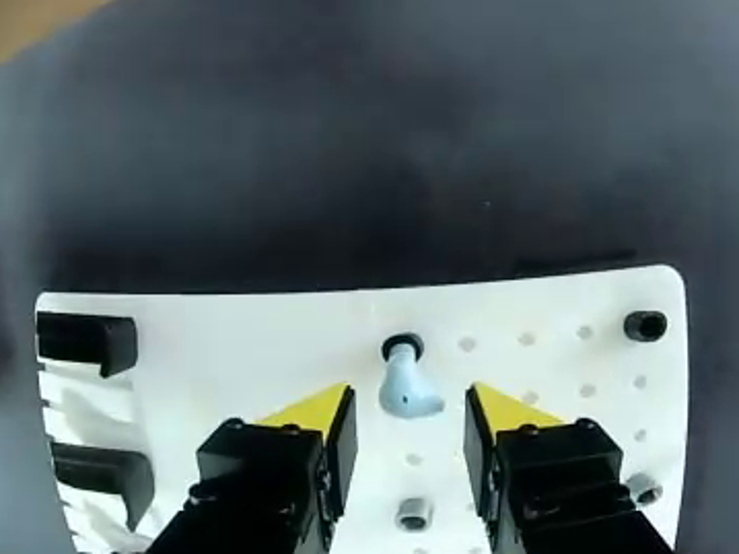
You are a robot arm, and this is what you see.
### For this image, is the camera closer to the surface at column 690, row 270 or not, when compared with the surface at column 243, row 241? Return a boolean.
true

### From the camera, how far is the surface at column 151, row 437? No need to be exact. Say it as you would aloud.
seventeen centimetres

### Looking at this photo, what's the depth of the surface at column 297, row 435? No need to be exact. Say it as you would aloud.
nine centimetres

### Need the closer of the surface at column 287, row 23 and the surface at column 449, row 316 to the camera.
the surface at column 449, row 316

### What's the distance from my viewpoint to the surface at column 731, row 44? No need to be exact. Say it as you would aloud.
twelve centimetres

### If I drew a straight line from the surface at column 287, row 23 to the surface at column 731, row 44, how long would it be? No need to be exact. Say it as you would aloud.
twenty-one centimetres

### Find the real distance, not the image one, between the surface at column 151, row 437 and the surface at column 243, row 241. No need to be exact. Say it as you would aloud.
ten centimetres

